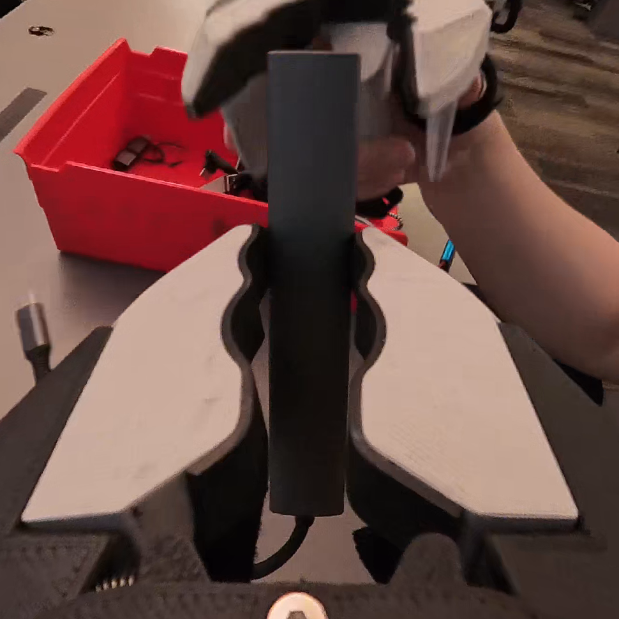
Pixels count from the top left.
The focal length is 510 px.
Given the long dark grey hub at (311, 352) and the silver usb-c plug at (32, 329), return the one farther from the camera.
silver usb-c plug
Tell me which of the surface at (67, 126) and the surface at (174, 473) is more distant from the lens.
surface at (67, 126)
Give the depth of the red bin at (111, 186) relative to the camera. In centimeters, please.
35.8
